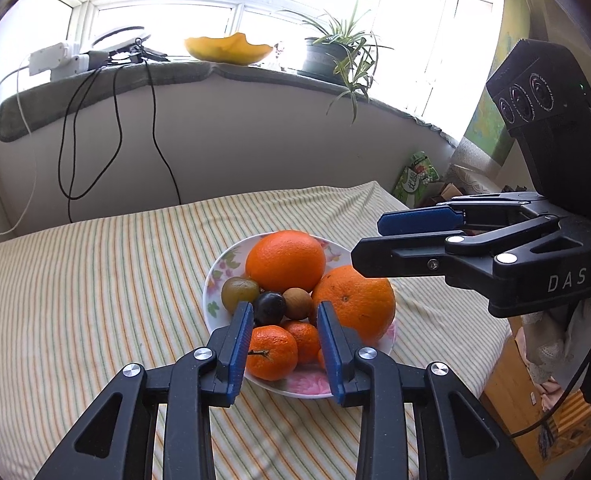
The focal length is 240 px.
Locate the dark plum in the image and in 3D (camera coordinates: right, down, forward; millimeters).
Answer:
(268, 308), at (-18, 48, 164)

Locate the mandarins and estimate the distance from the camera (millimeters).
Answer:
[272, 353], 132 millimeters

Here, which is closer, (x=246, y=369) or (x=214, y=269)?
(x=246, y=369)

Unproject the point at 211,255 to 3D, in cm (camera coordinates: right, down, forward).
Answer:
(-9.2, 1.7, 25.5)

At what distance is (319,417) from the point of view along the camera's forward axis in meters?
0.150

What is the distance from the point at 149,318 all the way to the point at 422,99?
2.279 metres

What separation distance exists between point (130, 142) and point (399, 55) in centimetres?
191.8

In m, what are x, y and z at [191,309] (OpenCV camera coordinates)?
(-0.094, 0.063, 0.200)

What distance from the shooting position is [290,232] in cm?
21.3

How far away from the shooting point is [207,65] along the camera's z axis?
0.308 m

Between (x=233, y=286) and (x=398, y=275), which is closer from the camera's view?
(x=398, y=275)

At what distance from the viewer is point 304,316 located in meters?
0.180

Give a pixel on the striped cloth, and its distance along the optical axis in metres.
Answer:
(93, 291), 0.173 metres

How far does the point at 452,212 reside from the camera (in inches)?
5.11

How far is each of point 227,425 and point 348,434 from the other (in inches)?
3.68

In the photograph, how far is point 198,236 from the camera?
0.271 meters

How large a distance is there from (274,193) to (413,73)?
1.983m

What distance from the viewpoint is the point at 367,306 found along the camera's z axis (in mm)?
167

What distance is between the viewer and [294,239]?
20.7 centimetres

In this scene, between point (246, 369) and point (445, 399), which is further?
point (246, 369)
